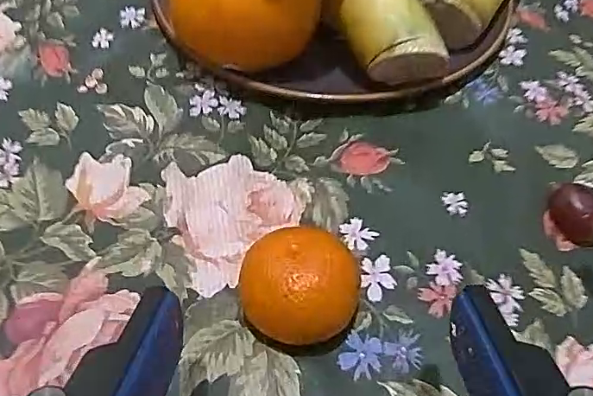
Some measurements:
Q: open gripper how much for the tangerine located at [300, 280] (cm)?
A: 3.5 centimeters
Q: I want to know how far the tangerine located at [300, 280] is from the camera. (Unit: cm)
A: 14.6 centimeters
